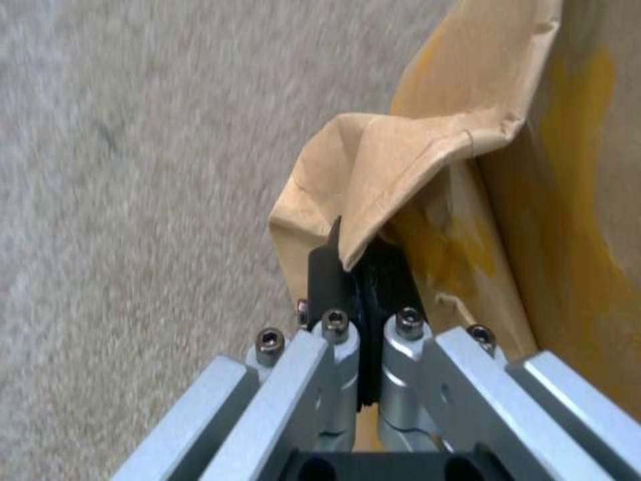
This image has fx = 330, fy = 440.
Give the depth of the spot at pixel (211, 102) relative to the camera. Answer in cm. 17.9 cm
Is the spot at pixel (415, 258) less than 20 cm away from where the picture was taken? yes
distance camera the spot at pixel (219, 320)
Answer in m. 0.158 m
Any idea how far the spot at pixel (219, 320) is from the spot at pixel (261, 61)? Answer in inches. 4.3 in
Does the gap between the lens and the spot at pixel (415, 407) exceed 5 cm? yes
